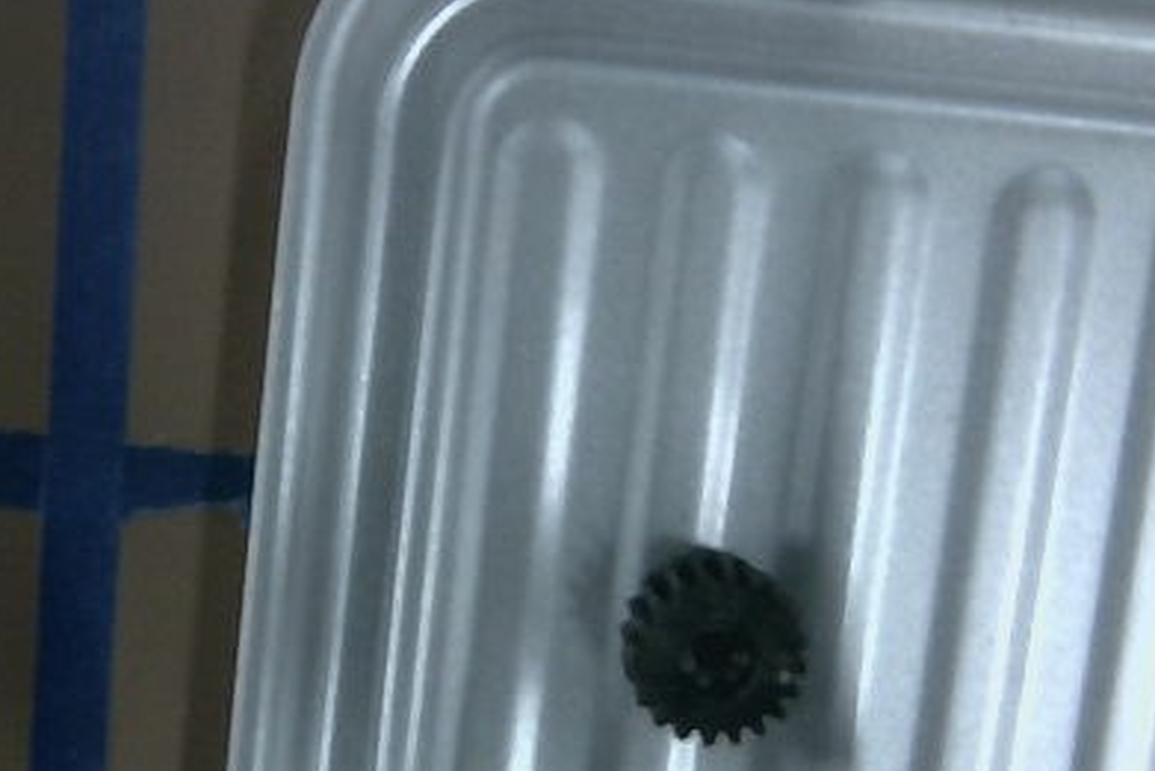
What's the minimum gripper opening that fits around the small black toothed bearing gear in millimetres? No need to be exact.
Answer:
21
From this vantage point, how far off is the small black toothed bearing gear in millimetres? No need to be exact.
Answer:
162
